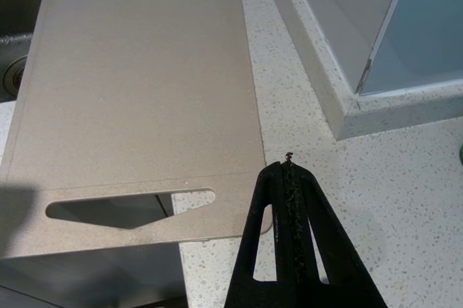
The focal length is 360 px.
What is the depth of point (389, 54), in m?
0.286
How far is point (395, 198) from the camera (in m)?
0.331
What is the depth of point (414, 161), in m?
0.348
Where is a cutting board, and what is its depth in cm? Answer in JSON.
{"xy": [129, 125], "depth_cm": 35.6}
